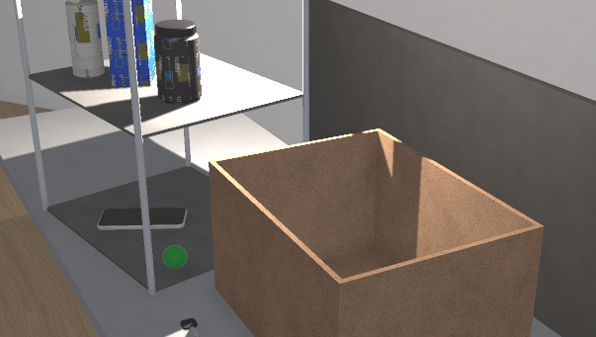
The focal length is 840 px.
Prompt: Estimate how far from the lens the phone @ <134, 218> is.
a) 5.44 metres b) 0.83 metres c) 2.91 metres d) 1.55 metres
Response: d) 1.55 metres

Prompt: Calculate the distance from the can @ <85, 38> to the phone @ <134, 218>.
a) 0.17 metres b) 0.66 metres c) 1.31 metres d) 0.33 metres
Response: d) 0.33 metres

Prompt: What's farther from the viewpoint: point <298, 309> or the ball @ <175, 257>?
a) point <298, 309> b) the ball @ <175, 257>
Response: b) the ball @ <175, 257>

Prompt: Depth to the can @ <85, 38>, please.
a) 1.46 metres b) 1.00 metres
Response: a) 1.46 metres

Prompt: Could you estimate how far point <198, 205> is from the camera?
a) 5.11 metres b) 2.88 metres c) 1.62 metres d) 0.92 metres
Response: c) 1.62 metres

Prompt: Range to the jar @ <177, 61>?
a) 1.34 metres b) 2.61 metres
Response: a) 1.34 metres

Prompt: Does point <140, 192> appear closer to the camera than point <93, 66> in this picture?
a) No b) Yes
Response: b) Yes

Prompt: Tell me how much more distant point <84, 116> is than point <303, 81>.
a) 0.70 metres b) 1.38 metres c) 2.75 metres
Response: a) 0.70 metres

